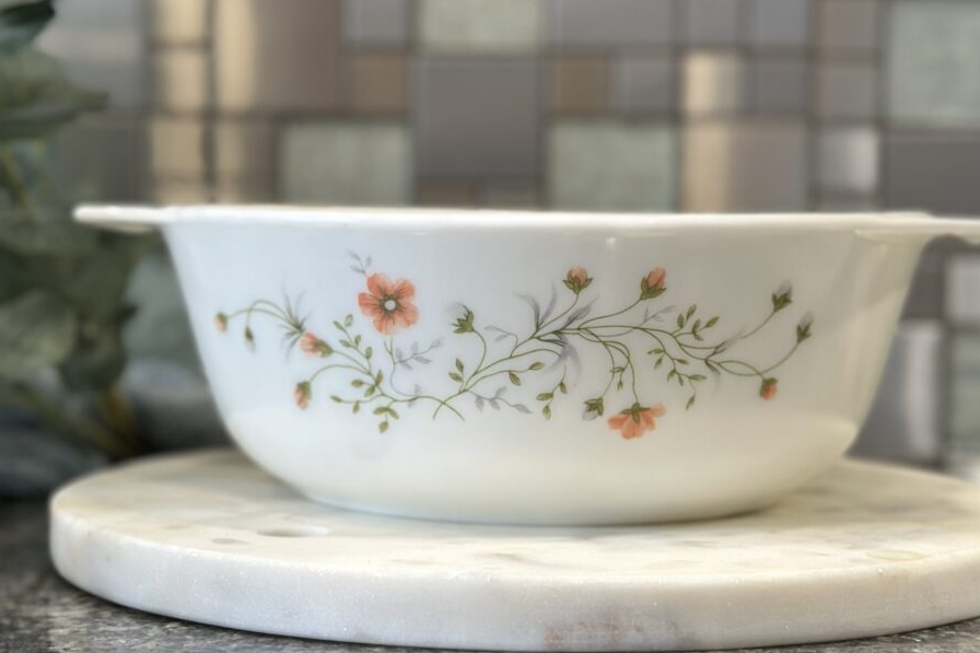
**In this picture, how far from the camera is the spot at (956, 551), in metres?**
Seen from the camera, the spot at (956, 551) lies at a depth of 0.582 m.

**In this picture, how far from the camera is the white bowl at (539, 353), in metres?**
Seen from the camera, the white bowl at (539, 353) lies at a depth of 0.582 m.

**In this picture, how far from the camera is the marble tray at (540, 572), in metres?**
Seen from the camera, the marble tray at (540, 572) lies at a depth of 0.556 m.

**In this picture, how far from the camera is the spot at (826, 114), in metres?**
Seen from the camera, the spot at (826, 114) lies at a depth of 0.815 m.

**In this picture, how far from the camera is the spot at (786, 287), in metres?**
Seen from the camera, the spot at (786, 287) lies at a depth of 0.590 m.

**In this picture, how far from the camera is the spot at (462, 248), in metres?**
Seen from the camera, the spot at (462, 248) lies at a depth of 0.577 m.

